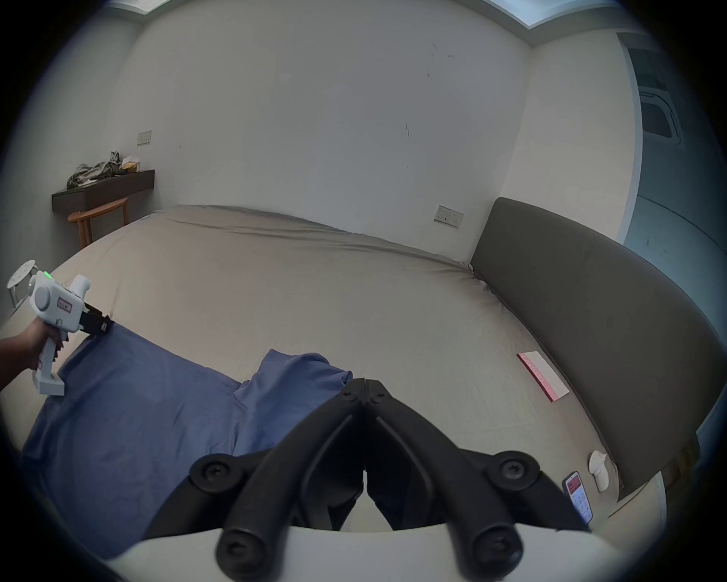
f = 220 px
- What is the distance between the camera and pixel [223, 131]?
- 83.0cm
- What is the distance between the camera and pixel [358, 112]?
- 86.7cm
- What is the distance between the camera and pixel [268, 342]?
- 39.5cm
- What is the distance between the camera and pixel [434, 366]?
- 46.1cm
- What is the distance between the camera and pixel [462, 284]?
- 97.8cm
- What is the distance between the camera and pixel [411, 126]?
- 91.4cm
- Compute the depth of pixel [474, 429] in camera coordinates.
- 32.7cm
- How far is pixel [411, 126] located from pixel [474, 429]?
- 129.1cm
